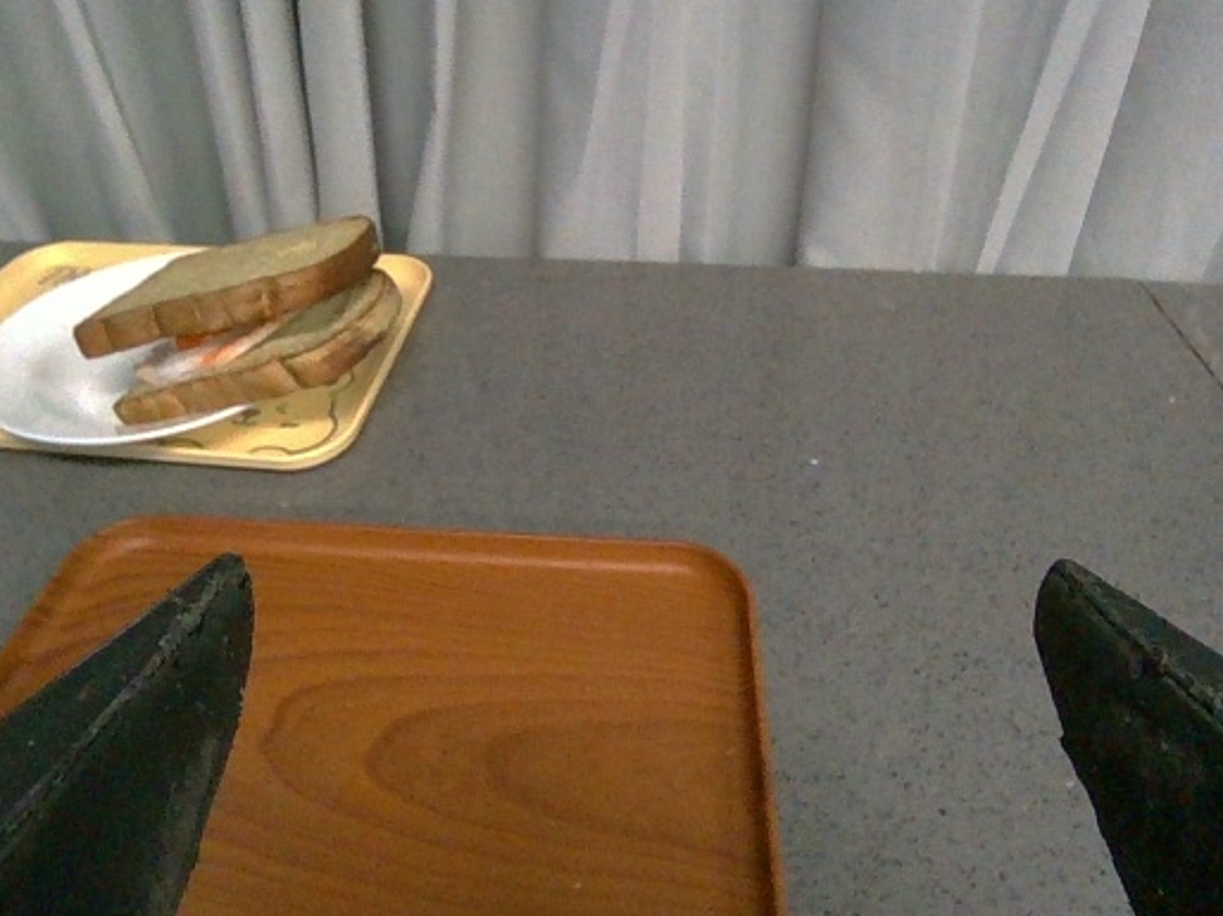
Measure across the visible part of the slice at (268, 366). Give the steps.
Real size ≈ 14.0 cm
Opposite edges: (152, 422), (399, 304)
Size in pixels = √((399 - 152)² + (422 - 304)²) = 274 px
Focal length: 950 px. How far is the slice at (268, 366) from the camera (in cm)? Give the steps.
Distance from the camera = focal length · real size / size in pixels = 950 · 14.0 / 274 = 48.5 cm
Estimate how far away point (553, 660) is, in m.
0.388
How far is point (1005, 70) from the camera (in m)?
0.562
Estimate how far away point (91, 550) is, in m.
0.440
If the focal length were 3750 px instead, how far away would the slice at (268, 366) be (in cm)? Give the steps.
Distance from the camera = focal length · real size / size in pixels = 3750 · 14.0 / 274 = 191.6 cm
